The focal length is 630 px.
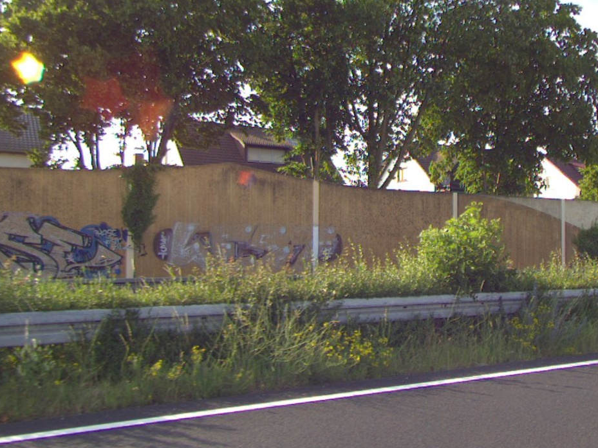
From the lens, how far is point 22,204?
17.4 metres

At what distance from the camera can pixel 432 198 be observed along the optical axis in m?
23.6

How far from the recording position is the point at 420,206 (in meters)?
23.3

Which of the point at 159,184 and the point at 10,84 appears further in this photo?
the point at 10,84

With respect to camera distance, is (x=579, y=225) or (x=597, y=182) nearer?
(x=579, y=225)

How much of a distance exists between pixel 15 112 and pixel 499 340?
2053 centimetres

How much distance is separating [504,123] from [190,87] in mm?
15505

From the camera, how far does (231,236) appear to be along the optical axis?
787 inches

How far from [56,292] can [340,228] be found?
624 inches

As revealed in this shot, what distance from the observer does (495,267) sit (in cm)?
884

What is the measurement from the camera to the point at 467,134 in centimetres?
3044

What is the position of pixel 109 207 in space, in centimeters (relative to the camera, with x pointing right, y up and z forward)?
(-533, 43, 1839)

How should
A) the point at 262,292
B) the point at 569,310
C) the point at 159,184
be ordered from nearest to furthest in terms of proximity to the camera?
the point at 262,292 → the point at 569,310 → the point at 159,184

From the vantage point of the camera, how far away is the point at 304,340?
21.1 feet

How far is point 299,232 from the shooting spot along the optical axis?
21012 mm

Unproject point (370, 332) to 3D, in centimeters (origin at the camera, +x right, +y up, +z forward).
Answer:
(87, -127, 761)

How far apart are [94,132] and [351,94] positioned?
999 centimetres

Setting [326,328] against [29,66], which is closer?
[326,328]

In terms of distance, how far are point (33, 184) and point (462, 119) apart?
18.1m

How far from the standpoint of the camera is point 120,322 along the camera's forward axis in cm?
647

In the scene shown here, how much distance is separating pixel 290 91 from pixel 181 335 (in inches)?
786

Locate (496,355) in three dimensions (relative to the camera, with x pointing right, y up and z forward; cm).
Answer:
(241, -153, 755)

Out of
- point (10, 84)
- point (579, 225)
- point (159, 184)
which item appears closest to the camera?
point (159, 184)
